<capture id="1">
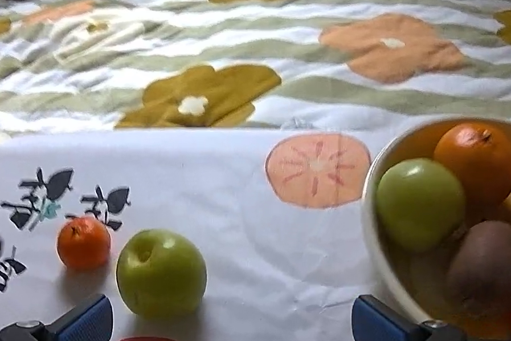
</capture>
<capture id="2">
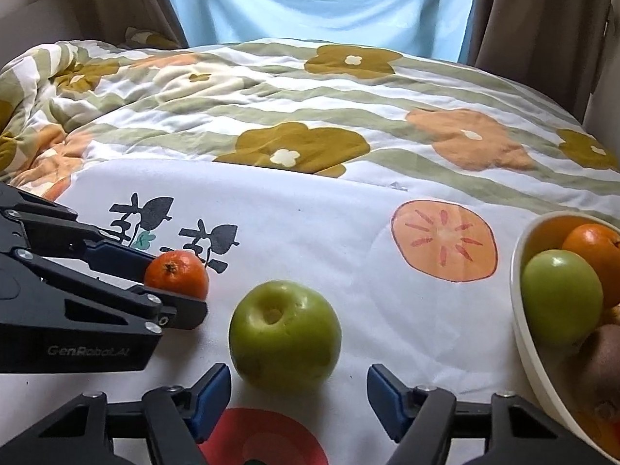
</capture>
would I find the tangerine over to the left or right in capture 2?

Left

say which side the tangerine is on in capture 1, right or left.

Right

